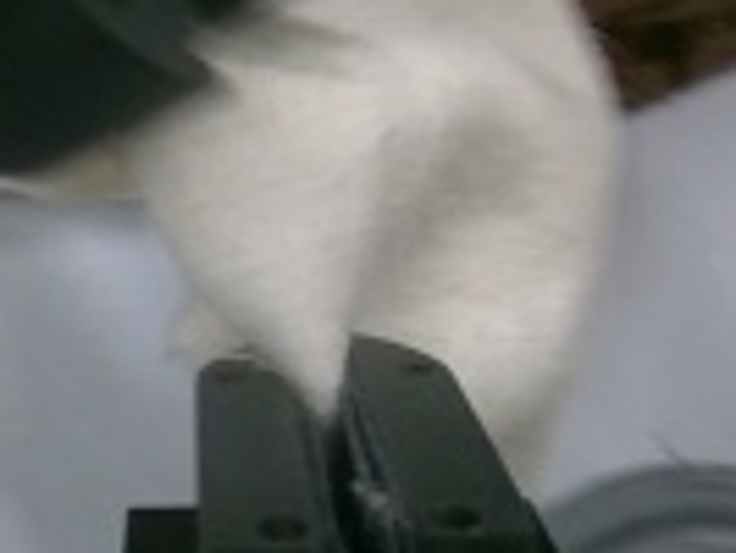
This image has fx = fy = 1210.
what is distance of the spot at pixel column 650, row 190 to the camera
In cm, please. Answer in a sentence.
It's 18.1 cm away.
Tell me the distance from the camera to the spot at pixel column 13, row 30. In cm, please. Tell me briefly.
About 8.6 cm from the camera.
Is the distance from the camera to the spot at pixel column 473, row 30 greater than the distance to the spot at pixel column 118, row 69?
Yes.
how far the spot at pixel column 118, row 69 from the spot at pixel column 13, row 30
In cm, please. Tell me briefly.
Close to 1.1 cm.
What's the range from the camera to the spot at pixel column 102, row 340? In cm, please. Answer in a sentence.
Its depth is about 15.9 cm.
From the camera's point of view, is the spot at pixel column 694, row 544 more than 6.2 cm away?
Yes.
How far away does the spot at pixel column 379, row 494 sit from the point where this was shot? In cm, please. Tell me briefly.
About 8.1 cm.
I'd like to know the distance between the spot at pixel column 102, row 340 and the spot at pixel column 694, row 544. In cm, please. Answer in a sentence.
That's roughly 7.8 cm.
